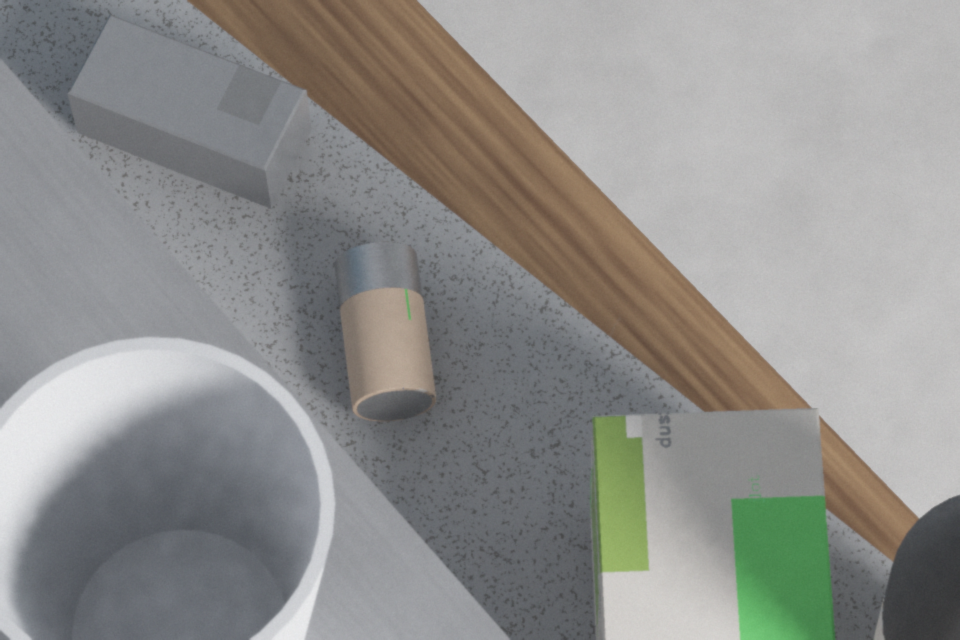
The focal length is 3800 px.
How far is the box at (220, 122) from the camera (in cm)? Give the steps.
Actual size ≈ 7.4 cm
Opposite edges: (81, 68), (299, 153)
Size in the image = √((299 - 81)² + (153 - 68)²) = 234 px
Depth = focal length × actual size / size in the image = 3800 × 7.4 / 234 = 120.2 cm
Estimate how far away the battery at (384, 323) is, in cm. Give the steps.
Actual size ≈ 5.5 cm
Opposite edges: (374, 242), (396, 420)
Size in the image = √((396 - 374)² + (420 - 242)²) = 179 px
Depth = focal length × actual size / size in the image = 3800 × 5.5 / 179 = 116.8 cm
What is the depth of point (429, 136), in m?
1.221
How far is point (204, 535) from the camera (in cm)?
90.6
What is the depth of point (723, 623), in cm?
107.0
